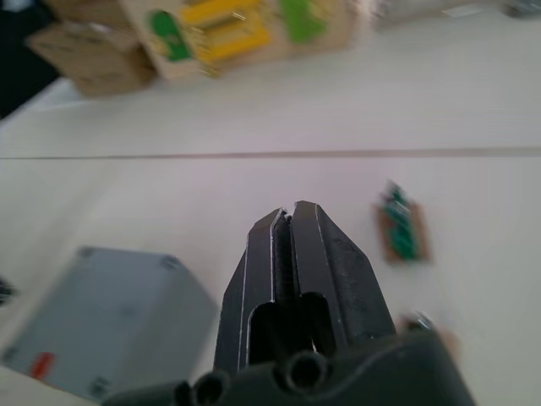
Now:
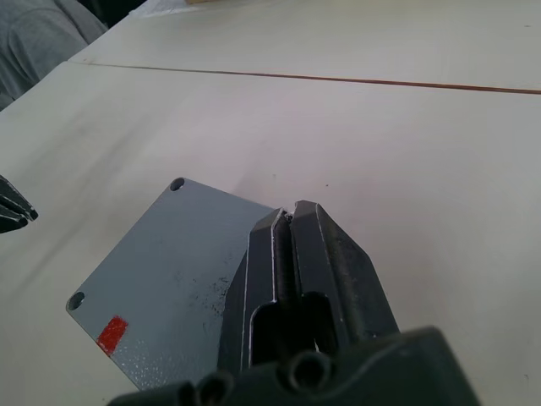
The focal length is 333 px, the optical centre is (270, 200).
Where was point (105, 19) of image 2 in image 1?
out of view
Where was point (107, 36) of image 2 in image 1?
out of view
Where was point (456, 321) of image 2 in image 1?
hidden
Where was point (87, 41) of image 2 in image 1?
out of view
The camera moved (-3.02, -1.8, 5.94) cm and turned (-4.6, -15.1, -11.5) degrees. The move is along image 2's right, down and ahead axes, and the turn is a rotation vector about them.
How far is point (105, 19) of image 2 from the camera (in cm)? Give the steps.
Match in image 1: out of view, so can't triangulate
Depth by eye ≈ 74.7 cm
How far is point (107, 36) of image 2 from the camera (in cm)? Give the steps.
Match in image 1: out of view, so can't triangulate
Depth by eye ≈ 58.2 cm
